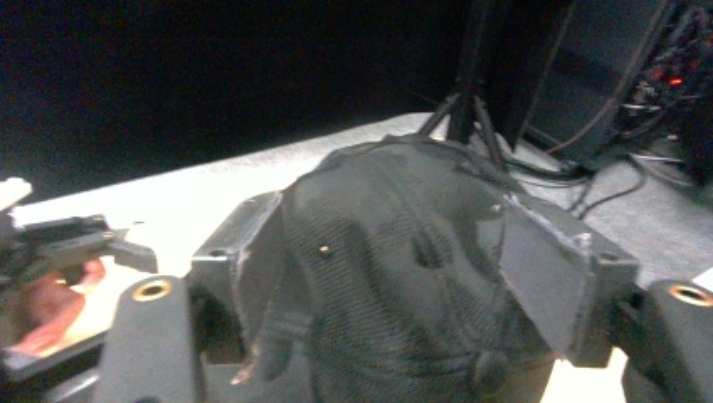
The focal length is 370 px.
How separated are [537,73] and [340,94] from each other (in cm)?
70.1

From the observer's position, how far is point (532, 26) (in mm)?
1222

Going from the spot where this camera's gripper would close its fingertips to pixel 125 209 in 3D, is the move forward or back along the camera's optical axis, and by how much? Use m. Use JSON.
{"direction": "forward", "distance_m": 0.471}

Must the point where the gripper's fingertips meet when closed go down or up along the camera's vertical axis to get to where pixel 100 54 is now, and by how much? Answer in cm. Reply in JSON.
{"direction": "up", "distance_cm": 34.3}

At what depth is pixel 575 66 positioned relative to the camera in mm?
1287

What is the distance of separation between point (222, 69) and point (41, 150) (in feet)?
1.570

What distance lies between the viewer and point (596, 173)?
1581mm

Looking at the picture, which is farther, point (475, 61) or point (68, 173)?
point (475, 61)

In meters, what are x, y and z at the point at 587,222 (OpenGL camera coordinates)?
(0.873, -0.081, -1.368)

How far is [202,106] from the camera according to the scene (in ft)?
3.382

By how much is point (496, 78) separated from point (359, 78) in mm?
582

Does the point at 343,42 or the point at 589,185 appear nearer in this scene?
the point at 343,42

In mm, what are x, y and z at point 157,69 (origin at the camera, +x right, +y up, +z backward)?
(-499, 331, -913)

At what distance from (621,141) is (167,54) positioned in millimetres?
1756

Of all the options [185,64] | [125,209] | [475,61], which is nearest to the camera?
[125,209]

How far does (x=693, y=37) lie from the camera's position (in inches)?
56.26

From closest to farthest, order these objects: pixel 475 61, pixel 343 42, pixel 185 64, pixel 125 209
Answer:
pixel 125 209
pixel 185 64
pixel 343 42
pixel 475 61

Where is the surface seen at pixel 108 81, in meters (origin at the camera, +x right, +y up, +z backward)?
(-0.595, 0.288, -0.872)

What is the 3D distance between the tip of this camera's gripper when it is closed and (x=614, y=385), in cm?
35.9

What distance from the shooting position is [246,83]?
3.470 feet

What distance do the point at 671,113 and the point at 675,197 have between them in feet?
1.303

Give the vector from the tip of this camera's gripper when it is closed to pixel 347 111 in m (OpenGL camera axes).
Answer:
(-0.040, 0.327, -1.196)

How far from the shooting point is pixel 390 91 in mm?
1352

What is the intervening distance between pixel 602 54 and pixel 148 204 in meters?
1.387

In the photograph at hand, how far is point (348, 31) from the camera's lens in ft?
3.666

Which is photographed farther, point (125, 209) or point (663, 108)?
point (663, 108)

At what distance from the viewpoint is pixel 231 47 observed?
0.976 meters
